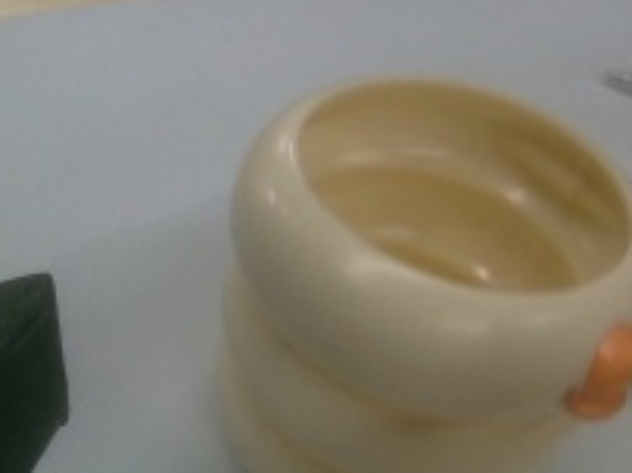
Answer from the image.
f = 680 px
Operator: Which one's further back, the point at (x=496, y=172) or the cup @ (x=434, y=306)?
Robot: point at (x=496, y=172)
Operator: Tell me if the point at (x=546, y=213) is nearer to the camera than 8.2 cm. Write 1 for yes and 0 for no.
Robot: 0
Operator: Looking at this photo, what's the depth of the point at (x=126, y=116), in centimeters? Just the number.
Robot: 32
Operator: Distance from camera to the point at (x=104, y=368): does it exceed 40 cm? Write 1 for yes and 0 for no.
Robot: 0
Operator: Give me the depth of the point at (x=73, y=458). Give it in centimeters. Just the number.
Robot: 19
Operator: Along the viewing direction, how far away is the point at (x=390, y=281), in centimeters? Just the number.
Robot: 13
